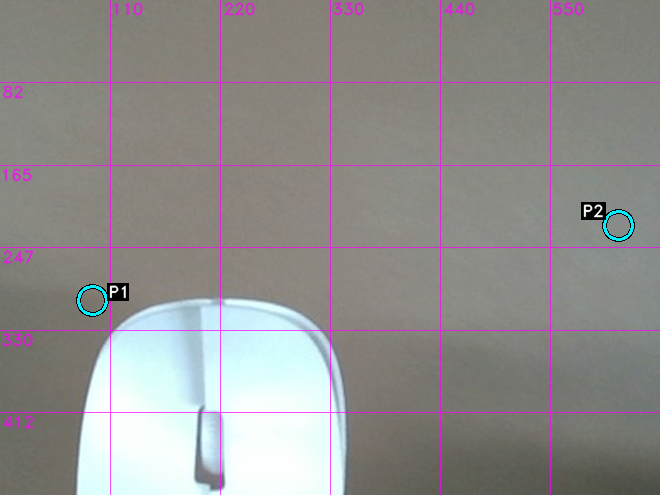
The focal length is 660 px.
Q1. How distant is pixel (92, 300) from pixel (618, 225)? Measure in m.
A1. 0.229 m.

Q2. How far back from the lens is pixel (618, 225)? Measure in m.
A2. 0.302 m.

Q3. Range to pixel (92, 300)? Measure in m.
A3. 0.270 m.

